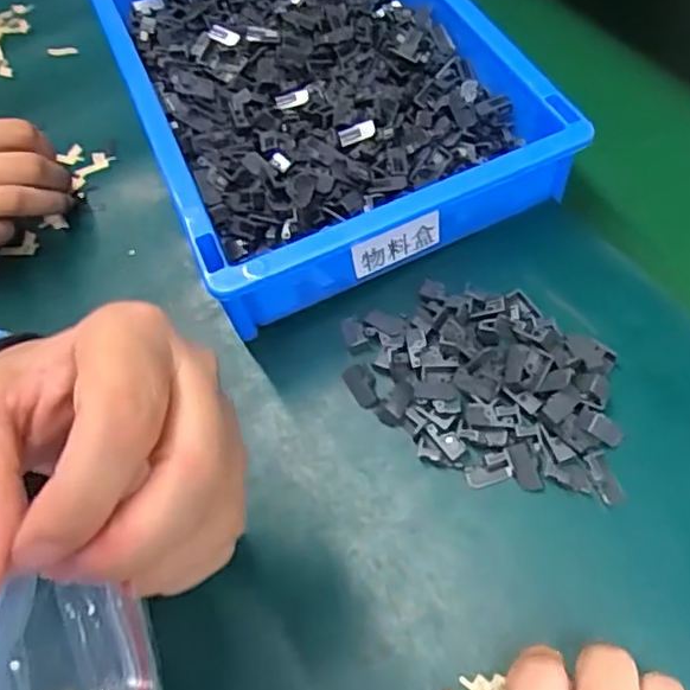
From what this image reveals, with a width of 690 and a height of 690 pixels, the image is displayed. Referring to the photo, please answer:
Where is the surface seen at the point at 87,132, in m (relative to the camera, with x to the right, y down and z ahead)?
(-0.184, -0.155, 0.493)

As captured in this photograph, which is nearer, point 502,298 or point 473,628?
point 473,628

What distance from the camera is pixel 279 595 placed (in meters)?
0.317

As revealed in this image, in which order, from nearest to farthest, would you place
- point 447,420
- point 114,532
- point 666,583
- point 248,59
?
point 114,532 → point 666,583 → point 447,420 → point 248,59

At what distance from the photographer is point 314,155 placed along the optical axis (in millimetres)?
373

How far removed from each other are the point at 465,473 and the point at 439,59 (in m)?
0.250

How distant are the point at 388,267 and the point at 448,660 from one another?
0.613 feet

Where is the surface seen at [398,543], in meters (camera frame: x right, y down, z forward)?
(0.026, 0.087, 0.317)

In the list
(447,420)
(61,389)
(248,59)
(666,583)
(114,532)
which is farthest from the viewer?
(248,59)

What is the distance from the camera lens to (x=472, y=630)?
0.295m

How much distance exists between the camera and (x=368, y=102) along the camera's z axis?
39.4 centimetres

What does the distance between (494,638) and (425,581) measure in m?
0.036

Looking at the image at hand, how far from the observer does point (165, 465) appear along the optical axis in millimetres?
174

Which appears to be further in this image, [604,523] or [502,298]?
[502,298]

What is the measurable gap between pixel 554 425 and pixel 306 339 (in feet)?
0.447

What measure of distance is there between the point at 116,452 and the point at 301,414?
19.3cm

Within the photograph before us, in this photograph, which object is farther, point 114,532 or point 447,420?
point 447,420

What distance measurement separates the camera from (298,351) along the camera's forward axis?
14.50 inches

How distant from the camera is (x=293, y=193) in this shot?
1.173 feet

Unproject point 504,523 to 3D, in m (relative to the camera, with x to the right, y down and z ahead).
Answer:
(0.073, 0.079, 0.312)

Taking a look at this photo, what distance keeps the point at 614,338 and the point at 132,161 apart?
1.082ft

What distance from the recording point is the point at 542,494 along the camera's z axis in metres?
0.312

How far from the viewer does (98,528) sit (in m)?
0.167
